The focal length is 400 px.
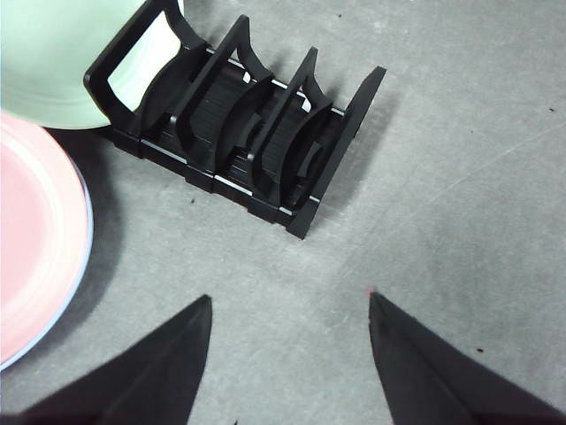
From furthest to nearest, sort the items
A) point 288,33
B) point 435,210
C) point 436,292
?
point 288,33, point 435,210, point 436,292

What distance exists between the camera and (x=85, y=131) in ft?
1.095

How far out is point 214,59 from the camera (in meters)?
0.278

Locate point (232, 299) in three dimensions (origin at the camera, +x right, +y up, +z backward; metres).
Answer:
(-0.043, -0.066, -0.298)

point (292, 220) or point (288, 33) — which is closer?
point (292, 220)

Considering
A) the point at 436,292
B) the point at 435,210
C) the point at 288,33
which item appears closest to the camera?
the point at 436,292

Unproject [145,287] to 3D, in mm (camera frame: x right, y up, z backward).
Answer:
(-107, -56, -295)

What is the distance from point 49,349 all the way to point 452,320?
0.957ft

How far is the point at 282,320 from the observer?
29.7 centimetres

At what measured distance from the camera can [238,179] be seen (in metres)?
0.316

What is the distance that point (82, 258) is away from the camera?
0.273 m

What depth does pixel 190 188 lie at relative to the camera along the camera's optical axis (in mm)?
325

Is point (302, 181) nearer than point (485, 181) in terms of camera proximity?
Yes

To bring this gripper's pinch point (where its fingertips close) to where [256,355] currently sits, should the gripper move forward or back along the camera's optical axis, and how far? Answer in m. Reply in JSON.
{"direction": "forward", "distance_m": 0.164}

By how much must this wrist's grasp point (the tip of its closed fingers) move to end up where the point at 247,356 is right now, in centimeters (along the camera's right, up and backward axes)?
(-3.2, -7.4, -16.3)

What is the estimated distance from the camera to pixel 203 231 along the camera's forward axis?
1.030ft

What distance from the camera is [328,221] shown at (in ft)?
1.073

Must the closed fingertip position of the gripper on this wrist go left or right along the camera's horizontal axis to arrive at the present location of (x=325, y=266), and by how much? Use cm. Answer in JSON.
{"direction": "right", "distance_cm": 2.7}

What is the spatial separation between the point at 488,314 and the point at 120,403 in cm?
30.9

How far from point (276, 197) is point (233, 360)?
12.2cm

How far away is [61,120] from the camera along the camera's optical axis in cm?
28.4

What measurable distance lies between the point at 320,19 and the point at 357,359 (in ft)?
1.047

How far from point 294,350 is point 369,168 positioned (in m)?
0.164

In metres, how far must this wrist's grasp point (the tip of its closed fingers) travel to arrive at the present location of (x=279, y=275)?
0.186

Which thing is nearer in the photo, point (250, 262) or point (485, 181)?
point (250, 262)

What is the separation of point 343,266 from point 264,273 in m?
0.062

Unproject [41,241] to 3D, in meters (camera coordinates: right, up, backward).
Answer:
(-0.180, -0.022, -0.290)
